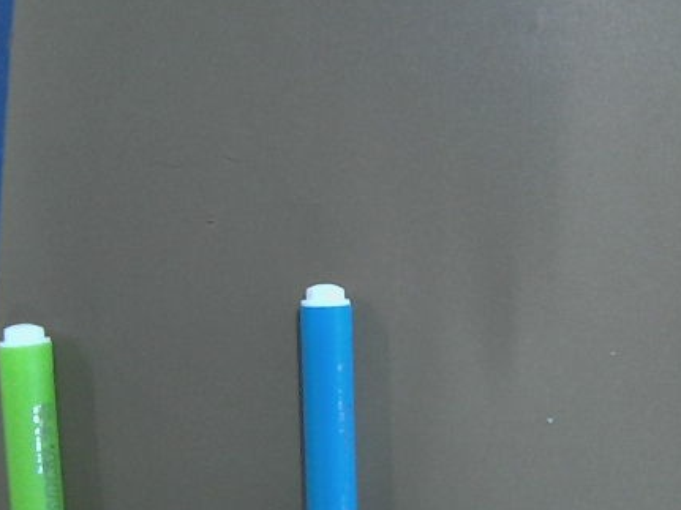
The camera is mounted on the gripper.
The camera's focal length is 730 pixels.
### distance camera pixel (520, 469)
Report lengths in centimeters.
It's about 22.9 cm away.

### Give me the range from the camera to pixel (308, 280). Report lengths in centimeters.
Roughly 23.7 cm from the viewpoint.

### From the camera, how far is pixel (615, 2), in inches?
Estimated at 8.9 in.

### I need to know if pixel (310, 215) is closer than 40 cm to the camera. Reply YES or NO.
YES

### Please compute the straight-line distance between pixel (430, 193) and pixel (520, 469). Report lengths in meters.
Just about 0.093 m.

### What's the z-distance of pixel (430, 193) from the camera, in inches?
Pixel (430, 193) sits about 9.2 in away.

